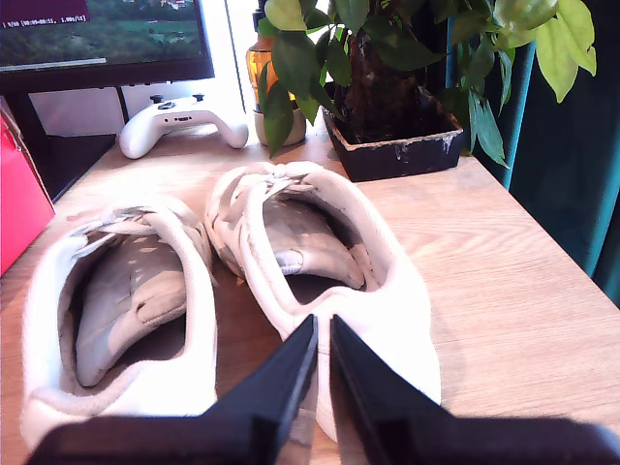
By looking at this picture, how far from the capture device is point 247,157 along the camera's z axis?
53.2cm

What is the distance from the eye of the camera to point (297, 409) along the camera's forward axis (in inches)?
3.57

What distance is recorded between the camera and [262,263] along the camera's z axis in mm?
223

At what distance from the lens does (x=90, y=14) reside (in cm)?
39.0

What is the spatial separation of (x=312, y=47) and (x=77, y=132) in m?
0.362

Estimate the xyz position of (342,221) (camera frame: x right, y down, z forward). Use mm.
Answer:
(17, -7, 284)

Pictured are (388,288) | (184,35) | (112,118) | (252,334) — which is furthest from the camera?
(112,118)

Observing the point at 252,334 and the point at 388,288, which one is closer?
the point at 388,288

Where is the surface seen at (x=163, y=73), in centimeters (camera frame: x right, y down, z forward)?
(-14.3, -15.0, 41.5)

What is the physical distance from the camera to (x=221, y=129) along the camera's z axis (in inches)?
21.57

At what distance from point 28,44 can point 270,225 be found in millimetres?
318

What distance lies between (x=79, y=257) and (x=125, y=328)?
0.045 meters

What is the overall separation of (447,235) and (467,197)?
71mm

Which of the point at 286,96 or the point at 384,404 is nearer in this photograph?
the point at 384,404

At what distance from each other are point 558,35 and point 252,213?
11.20 inches

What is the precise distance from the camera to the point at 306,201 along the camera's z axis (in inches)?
11.46

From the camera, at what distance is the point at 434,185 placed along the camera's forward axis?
44.4 cm

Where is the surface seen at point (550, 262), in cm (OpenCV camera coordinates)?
(17.8, 2.3, 33.7)

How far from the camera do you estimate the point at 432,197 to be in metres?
0.427

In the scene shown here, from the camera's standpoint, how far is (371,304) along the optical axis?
19.2cm

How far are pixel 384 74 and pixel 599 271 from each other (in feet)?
1.486

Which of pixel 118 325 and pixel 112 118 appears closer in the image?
pixel 118 325

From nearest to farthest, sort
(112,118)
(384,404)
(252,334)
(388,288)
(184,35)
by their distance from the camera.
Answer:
1. (384,404)
2. (388,288)
3. (252,334)
4. (184,35)
5. (112,118)
